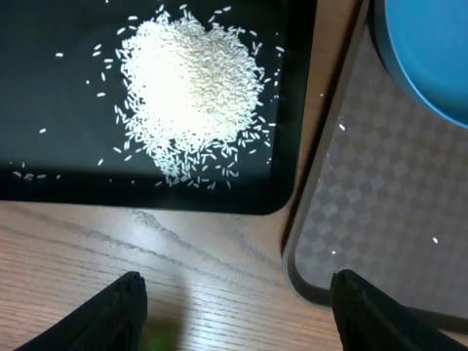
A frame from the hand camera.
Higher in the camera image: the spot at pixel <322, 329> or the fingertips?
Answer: the fingertips
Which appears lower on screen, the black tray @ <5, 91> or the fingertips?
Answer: the fingertips
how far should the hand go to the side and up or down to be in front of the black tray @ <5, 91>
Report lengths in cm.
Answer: left 18, then up 3
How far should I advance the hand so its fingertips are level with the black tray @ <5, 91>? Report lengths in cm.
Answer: 17
